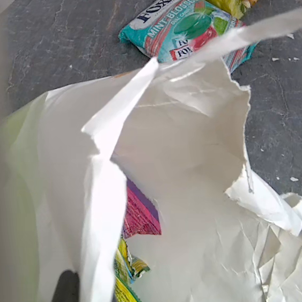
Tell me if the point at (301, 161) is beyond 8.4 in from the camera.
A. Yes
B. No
A
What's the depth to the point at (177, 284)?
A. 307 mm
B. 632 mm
A
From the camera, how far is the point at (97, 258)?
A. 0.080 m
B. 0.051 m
A
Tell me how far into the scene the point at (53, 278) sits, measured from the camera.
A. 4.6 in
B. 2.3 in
A
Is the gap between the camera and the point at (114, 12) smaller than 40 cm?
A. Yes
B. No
B
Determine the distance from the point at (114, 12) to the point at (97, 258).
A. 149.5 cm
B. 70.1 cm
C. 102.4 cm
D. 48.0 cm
D
